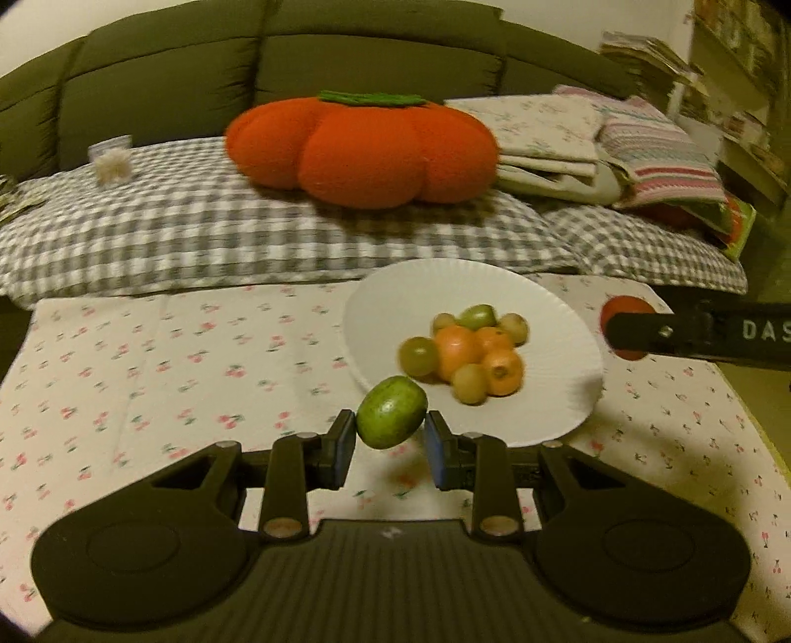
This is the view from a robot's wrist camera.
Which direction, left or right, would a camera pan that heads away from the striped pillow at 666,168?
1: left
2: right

1

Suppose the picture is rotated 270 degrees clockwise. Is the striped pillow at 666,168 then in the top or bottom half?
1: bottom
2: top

2

